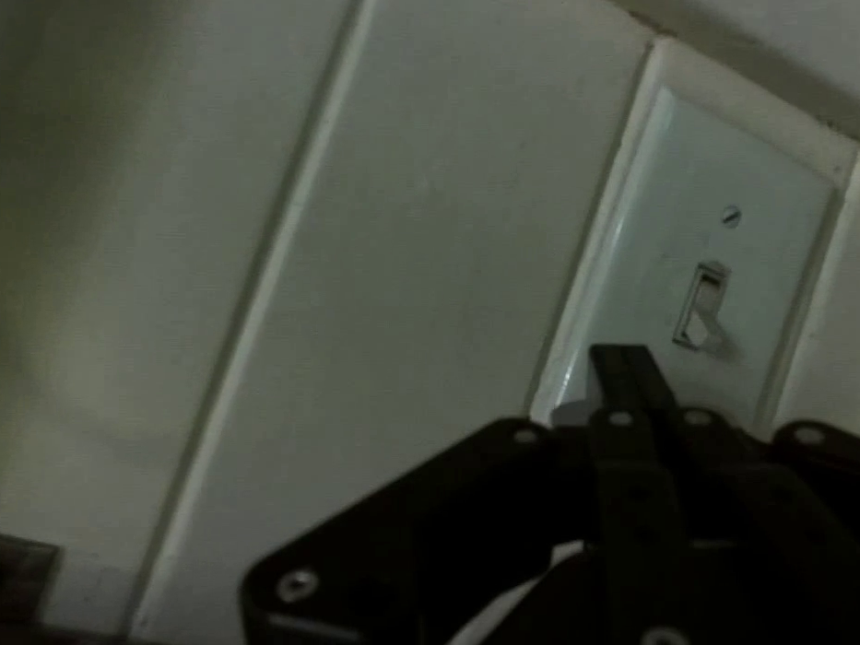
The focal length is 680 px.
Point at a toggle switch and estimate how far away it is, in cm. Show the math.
Pixel: (698, 334)
Edge pixels: (695, 350), (725, 266)
Size in pixels = sqrt((725 - 695)^2 + (350 - 266)^2) = 89 px
Actual size: about 2.8 cm
Depth = focal length * actual size / size in pixels = 680 * 2.8 / 89 = 21.4 cm
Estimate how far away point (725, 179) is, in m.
0.206
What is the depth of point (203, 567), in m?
0.169
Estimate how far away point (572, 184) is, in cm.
19.5
